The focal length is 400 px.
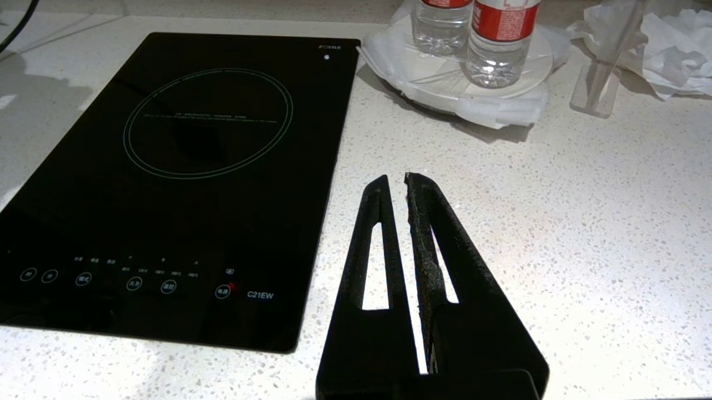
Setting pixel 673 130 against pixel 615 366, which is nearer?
pixel 615 366

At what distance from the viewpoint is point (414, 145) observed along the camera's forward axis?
0.421 m

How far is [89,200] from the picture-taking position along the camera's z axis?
0.390 metres

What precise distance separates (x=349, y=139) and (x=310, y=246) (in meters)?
0.137

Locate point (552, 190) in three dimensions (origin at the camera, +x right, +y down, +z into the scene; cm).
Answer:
(18.8, -0.9, 37.6)

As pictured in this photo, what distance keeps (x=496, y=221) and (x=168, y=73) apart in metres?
0.433

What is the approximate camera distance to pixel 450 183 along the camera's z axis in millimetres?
387

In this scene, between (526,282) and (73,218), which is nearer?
(526,282)

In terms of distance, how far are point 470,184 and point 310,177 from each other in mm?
154

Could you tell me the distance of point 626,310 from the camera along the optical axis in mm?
301

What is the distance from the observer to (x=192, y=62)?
1.722 ft

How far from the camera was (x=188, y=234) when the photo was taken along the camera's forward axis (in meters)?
0.359

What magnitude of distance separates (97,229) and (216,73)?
238 mm

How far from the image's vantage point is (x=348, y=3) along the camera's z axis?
0.564 meters

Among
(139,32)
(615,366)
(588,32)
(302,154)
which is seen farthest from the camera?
(139,32)

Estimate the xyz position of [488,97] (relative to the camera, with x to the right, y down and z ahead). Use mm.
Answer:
(135, -104, 404)

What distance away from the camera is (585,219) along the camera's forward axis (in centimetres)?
35.4

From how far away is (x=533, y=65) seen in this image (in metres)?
0.437

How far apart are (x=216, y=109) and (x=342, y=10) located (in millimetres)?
240

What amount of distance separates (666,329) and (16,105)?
70.2 cm

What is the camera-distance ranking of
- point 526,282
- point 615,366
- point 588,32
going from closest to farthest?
point 615,366
point 526,282
point 588,32

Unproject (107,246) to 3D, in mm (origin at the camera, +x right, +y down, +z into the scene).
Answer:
(-214, 40, 356)
